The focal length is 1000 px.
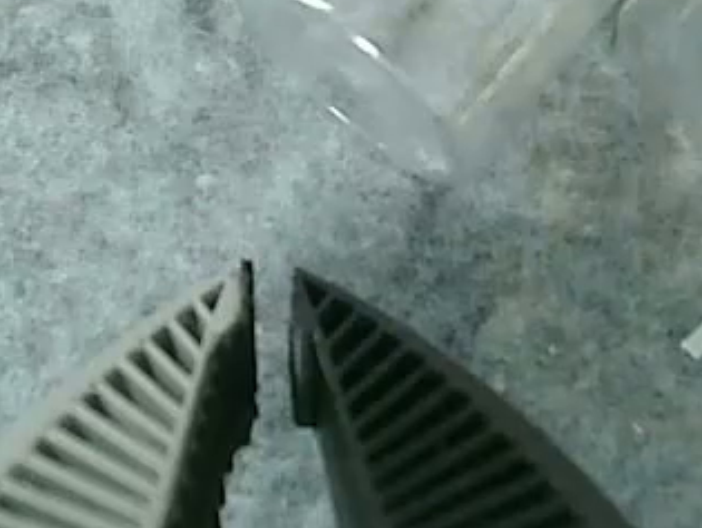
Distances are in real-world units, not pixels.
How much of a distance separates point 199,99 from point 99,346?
0.040 m

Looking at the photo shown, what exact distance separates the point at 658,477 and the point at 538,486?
56 mm

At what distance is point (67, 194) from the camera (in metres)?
0.152

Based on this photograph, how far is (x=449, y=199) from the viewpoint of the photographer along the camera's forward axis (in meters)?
0.149

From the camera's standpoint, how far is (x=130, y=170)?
152 millimetres

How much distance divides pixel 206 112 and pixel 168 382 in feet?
0.179

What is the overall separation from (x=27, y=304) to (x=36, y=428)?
53 mm

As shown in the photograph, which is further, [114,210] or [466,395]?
[114,210]

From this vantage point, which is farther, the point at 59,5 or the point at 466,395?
the point at 59,5

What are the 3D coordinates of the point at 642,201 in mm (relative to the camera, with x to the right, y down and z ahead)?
(43, -9, 148)

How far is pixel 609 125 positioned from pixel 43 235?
8.6 cm

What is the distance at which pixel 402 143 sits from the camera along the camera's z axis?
146 millimetres

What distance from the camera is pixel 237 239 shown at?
0.150 meters

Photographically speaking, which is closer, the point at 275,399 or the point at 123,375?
the point at 123,375

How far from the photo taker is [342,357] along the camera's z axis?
118mm

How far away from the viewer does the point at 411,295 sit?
148mm

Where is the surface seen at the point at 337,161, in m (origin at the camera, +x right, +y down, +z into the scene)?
(-0.002, -0.015, 0.151)

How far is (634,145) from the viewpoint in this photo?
0.149 m

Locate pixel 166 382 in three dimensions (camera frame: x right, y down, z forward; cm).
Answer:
(-2.0, 1.3, 11.2)

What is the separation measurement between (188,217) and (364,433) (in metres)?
0.059

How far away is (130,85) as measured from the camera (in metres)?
0.154
